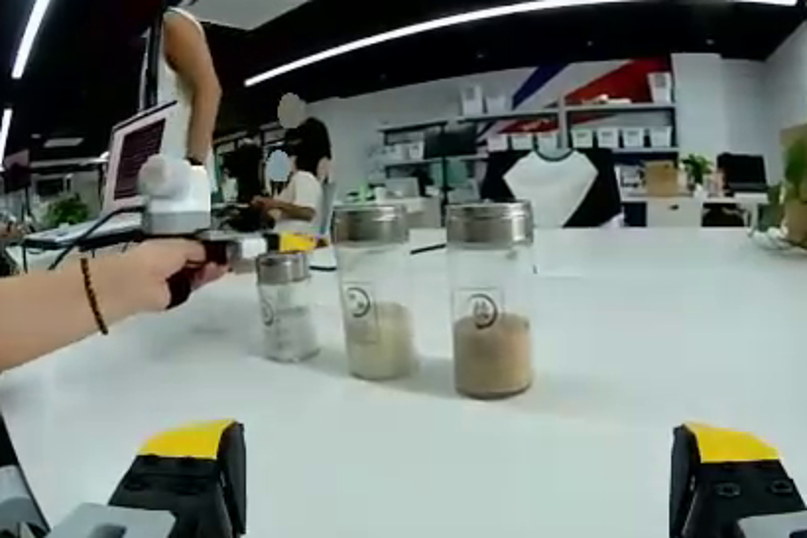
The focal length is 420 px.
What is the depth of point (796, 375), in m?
0.213
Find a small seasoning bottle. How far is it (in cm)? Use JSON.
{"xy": [372, 231], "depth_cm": 27.3}
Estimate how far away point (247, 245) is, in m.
0.368
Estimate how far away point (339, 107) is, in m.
5.137
